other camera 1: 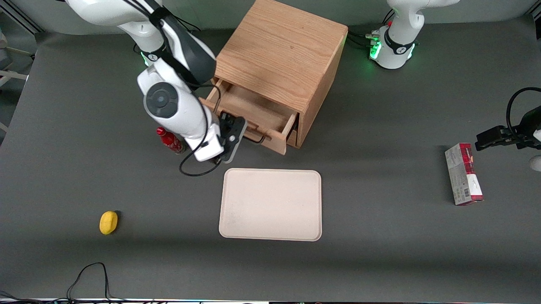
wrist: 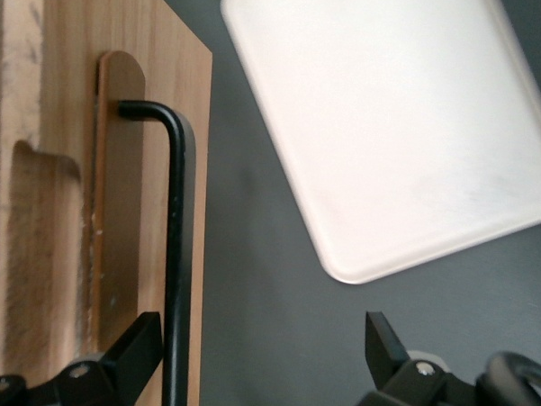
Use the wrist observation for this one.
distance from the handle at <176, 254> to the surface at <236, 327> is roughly 32.0 cm
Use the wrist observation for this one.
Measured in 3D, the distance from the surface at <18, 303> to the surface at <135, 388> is 4.8 cm.
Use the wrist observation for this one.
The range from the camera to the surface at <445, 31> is 36.5 cm.
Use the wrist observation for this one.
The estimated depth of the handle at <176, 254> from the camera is 14.3 cm.
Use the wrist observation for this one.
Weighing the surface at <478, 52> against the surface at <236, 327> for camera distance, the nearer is the surface at <478, 52>.
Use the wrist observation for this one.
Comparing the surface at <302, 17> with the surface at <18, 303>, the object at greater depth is the surface at <302, 17>.
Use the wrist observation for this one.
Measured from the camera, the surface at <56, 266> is 13.0 cm away.
